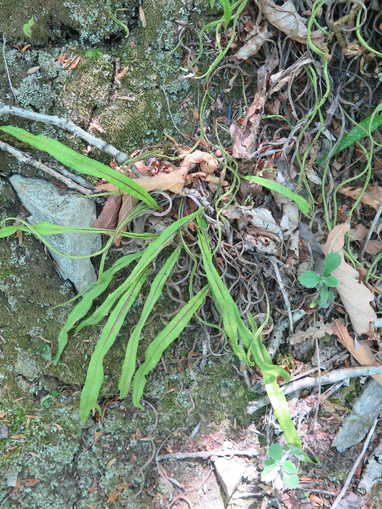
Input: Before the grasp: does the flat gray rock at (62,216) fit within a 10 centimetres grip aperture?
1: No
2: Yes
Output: 2
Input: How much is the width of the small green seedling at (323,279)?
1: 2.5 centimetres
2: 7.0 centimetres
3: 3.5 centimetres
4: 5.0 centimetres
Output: 3
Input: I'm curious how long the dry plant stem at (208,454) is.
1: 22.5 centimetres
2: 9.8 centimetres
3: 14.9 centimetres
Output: 2
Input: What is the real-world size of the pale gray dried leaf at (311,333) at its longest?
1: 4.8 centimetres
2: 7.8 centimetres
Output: 1
